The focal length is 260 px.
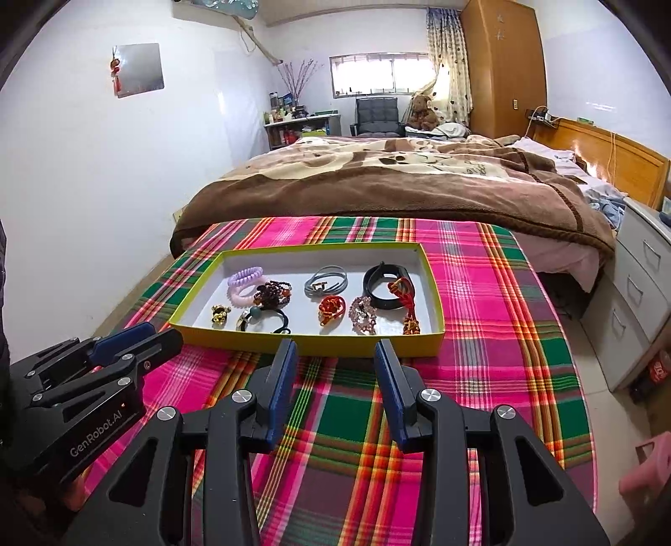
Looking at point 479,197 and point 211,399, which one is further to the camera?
point 479,197

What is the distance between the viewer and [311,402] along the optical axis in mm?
198

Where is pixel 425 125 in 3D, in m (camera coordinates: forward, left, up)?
(2.162, -0.937, 1.595)

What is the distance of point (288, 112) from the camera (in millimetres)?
2408

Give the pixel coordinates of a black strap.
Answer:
(384,290)

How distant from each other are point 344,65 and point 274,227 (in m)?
2.913

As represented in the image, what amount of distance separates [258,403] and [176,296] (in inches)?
13.27

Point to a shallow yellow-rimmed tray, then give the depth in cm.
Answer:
[218,334], 22.9 cm

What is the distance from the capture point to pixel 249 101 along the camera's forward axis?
200.9 cm

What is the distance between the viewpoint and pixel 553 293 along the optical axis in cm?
83.8

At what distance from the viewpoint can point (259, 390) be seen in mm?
83

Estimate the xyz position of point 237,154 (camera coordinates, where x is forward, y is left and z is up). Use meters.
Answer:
(2.014, 0.870, 1.152)

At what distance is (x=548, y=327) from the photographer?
8.27 inches

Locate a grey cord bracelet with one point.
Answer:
[326, 280]

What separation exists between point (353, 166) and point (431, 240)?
0.686 metres

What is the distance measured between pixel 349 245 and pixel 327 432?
0.225 metres

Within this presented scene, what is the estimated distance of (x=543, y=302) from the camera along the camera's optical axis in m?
0.240

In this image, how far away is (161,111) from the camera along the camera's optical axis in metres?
1.124

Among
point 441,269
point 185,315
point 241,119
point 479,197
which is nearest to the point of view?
point 185,315

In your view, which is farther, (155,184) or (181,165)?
(181,165)
